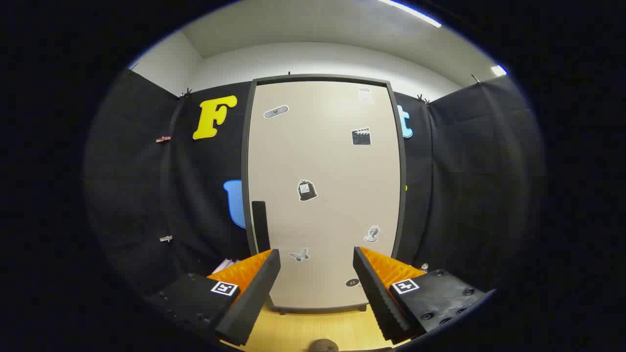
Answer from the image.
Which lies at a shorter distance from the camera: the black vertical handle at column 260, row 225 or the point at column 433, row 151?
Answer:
the black vertical handle at column 260, row 225
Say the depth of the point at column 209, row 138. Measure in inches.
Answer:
28.0 inches
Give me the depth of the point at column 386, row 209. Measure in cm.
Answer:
33.3 centimetres
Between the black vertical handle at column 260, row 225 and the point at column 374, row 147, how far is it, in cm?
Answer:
32.0 centimetres
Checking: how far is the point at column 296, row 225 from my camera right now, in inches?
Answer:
13.1 inches
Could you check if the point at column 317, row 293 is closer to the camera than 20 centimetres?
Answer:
no
